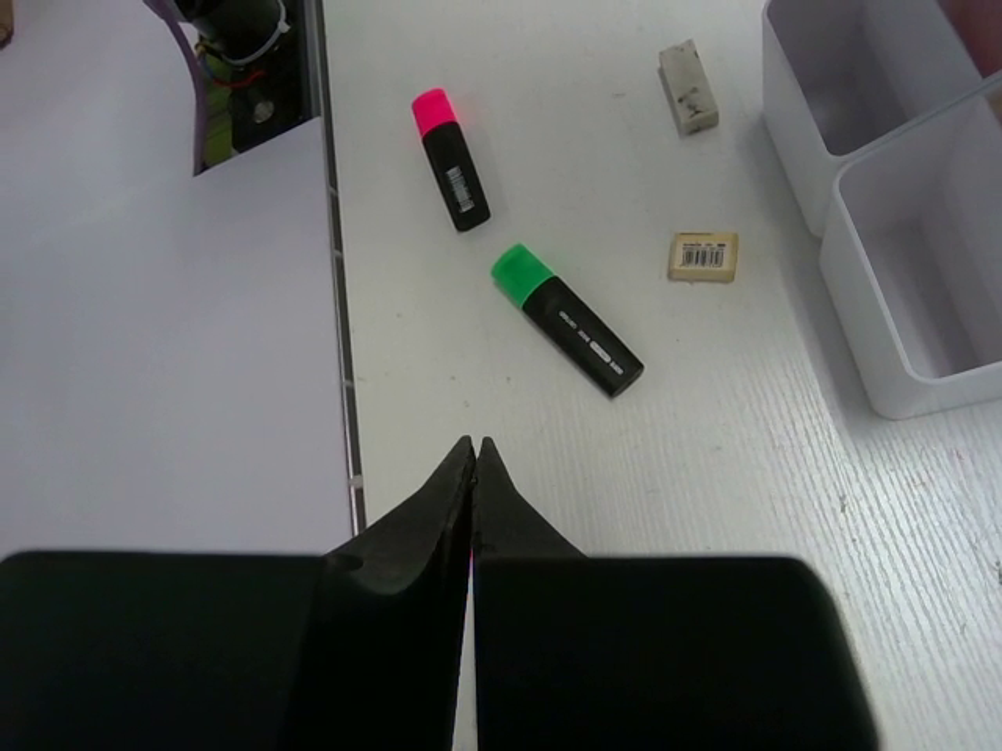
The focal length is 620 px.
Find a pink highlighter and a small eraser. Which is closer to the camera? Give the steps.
Pink highlighter: at (446, 149), depth ≈ 39.1 cm
Small eraser: at (686, 85), depth ≈ 34.4 cm
Comparison: 34.4 < 39.1
Closer: small eraser
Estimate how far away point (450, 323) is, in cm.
37.5
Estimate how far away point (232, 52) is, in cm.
47.7
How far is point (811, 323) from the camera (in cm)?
29.9
